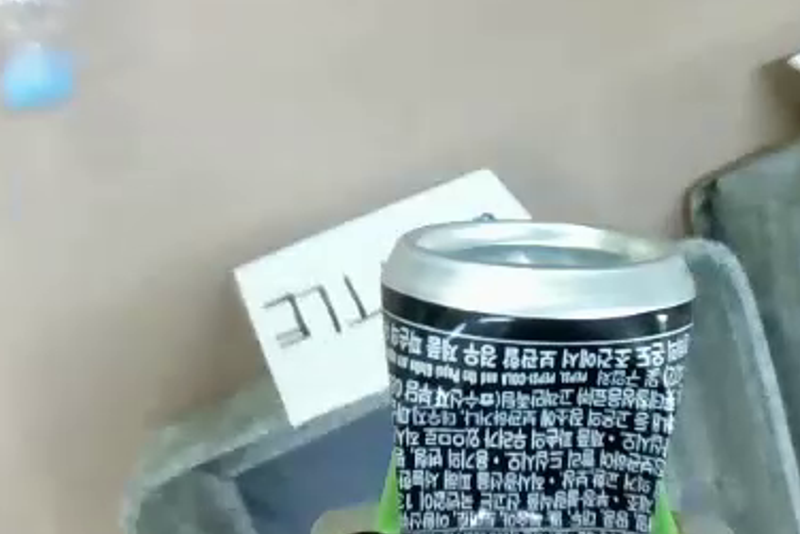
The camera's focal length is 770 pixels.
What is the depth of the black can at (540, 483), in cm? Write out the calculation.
Real span ≈ 4.0 cm
Edge pixels: (392, 472), (662, 492)
Span in pixels = √((662 - 392)² + (492 - 472)²) = 271 px
Distance = focal length · real span / span in pixels = 770 · 4.0 / 271 = 11.4 cm
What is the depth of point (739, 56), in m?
0.427
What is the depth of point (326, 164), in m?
0.361
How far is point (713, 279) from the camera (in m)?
0.340
